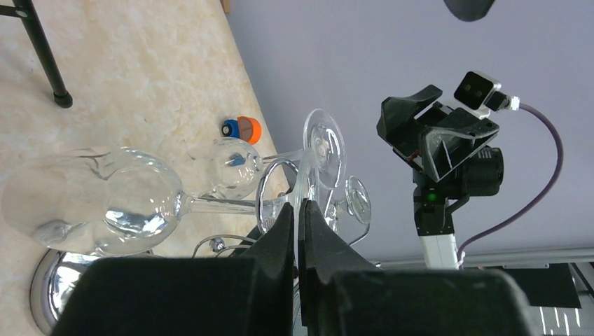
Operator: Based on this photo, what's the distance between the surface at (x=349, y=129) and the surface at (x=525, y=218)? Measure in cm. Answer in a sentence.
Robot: The surface at (x=349, y=129) and the surface at (x=525, y=218) are 50.9cm apart.
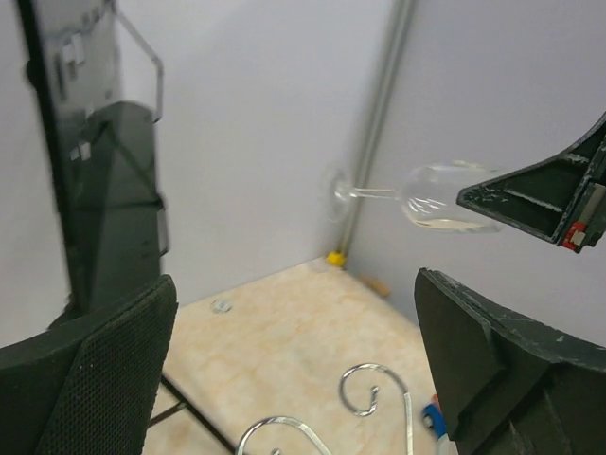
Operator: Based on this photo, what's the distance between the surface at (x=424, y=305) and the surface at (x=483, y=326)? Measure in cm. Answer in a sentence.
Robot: The surface at (x=424, y=305) and the surface at (x=483, y=326) are 4.3cm apart.
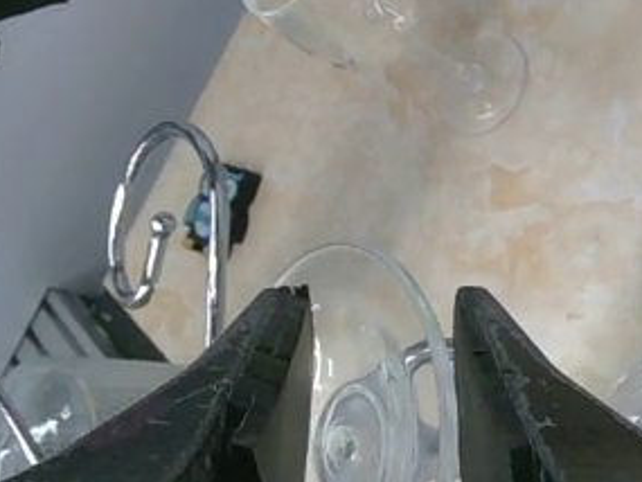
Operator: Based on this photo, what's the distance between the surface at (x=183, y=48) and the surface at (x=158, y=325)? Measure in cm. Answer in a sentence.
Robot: The surface at (x=183, y=48) and the surface at (x=158, y=325) are 24.3cm apart.
